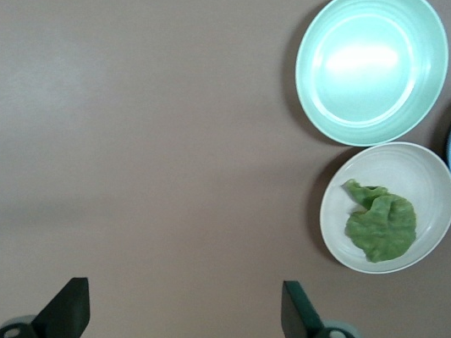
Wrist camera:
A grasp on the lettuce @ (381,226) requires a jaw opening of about 102 millimetres.
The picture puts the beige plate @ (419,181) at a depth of 478 millimetres.
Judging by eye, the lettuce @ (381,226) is 474 millimetres from the camera.
